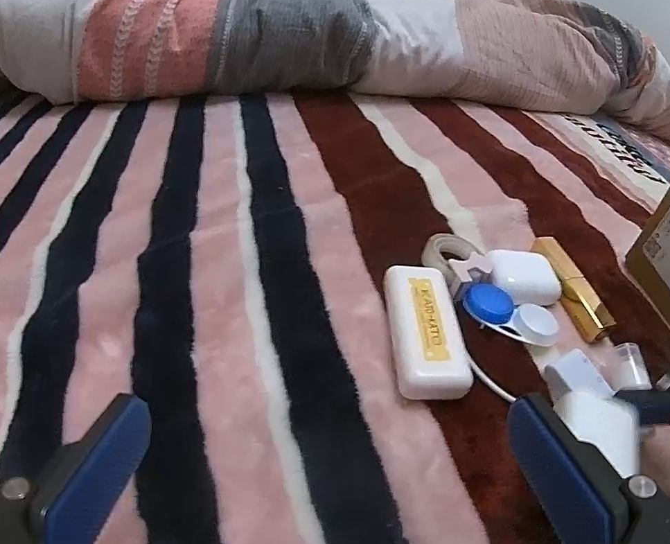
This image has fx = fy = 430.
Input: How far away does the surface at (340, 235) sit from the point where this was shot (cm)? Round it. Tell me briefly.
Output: About 27cm.
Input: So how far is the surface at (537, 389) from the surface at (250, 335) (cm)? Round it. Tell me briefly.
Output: The distance is about 16cm.
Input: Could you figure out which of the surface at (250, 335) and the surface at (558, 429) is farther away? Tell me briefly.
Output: The surface at (250, 335) is further.
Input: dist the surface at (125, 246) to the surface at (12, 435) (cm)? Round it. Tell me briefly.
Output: Approximately 14cm.
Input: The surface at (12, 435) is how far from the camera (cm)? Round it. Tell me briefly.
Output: It's 14cm away.
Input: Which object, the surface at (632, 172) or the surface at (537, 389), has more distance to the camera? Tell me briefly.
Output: It would be the surface at (632, 172).
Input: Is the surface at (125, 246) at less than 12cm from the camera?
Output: No.
